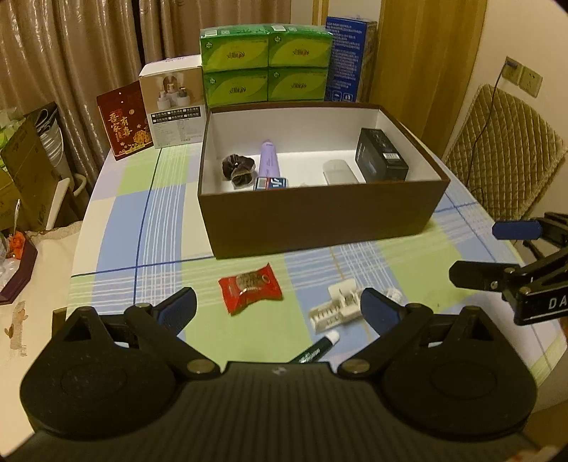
Say the depth of the brown open box @ (312, 220).
=> 13.0 in.
Say the depth of the pale case @ (338, 172).
=> 18.0 in.
Say the depth of the purple tube @ (268, 158).
=> 18.8 in.
Say the depth of the red snack packet @ (250, 289).
=> 12.1 in.
Say the depth of the point at (121, 170).
=> 19.3 in.
Say the depth of the white product box @ (172, 103).
=> 18.6 in.
If I'm looking through this camera, how far away is the black box @ (382, 156)?
=> Estimated at 15.9 in.
Say whether the green-white tube @ (315, 349) is located less than 30 in from the camera that shot this. Yes or no?
=> Yes.
